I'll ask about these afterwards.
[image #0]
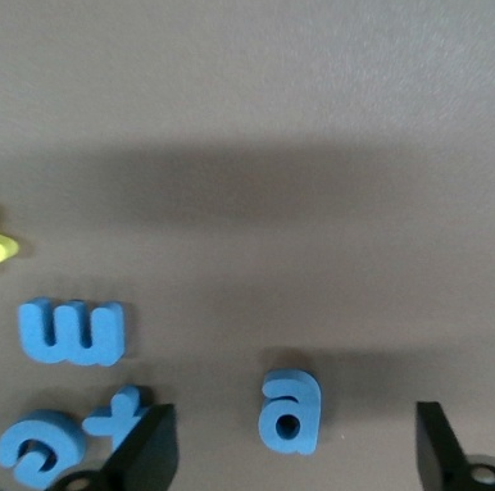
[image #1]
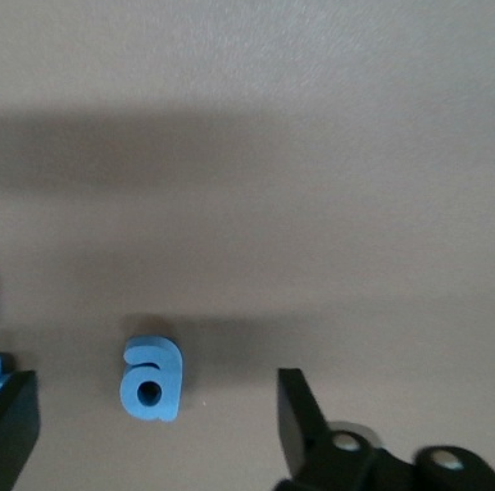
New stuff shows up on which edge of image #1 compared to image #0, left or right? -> right
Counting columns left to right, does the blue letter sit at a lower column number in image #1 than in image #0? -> yes
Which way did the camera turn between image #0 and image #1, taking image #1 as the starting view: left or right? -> left
